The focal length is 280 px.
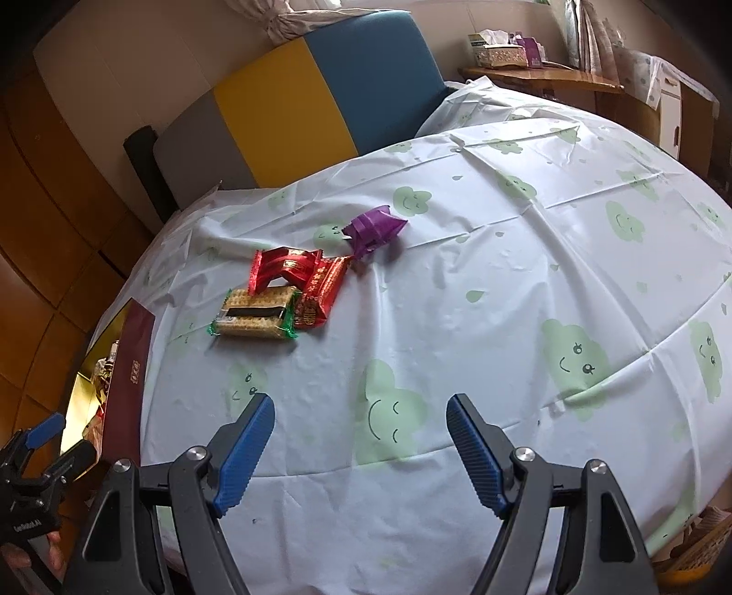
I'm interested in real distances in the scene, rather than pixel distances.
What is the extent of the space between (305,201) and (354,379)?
0.976 ft

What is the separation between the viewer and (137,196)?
1.074 meters

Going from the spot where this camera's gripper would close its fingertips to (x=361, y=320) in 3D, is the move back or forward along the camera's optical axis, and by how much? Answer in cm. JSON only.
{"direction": "forward", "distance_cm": 8.2}

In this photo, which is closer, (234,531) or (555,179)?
(234,531)

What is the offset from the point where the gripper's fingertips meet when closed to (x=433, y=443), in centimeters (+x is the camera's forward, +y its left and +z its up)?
(1.1, -3.9, -3.1)

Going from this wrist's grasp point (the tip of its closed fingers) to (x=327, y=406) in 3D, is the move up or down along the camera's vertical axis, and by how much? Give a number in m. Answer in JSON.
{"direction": "down", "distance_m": 0.020}

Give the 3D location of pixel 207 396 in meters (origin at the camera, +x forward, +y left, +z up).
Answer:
(0.221, 0.137, -0.069)

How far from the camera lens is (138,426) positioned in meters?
0.233

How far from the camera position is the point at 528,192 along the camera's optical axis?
230 mm

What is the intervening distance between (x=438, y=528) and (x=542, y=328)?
13.4 centimetres

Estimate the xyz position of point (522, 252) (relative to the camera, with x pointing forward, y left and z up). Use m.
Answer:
(0.193, -0.130, 0.054)

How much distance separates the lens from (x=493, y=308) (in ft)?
0.577

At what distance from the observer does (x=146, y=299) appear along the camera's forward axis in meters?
0.436

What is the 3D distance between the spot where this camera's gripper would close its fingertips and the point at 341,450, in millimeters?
51

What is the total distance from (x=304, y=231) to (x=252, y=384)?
19.5cm

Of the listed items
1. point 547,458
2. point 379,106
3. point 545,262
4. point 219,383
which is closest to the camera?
point 547,458

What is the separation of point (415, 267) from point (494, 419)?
0.137 metres

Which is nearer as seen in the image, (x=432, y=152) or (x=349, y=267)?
(x=349, y=267)

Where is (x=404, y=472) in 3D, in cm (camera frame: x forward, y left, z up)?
(13.6, -2.4, -8.2)

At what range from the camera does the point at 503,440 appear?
7.8 centimetres

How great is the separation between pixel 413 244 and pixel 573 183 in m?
0.207

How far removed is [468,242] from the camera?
0.724 ft

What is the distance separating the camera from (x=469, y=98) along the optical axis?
1.784 ft

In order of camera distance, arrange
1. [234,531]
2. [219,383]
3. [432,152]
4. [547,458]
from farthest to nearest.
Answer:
1. [432,152]
2. [219,383]
3. [234,531]
4. [547,458]

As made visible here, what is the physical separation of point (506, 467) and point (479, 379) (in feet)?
0.299

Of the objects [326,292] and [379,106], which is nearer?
[326,292]

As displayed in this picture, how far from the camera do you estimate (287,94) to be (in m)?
0.679
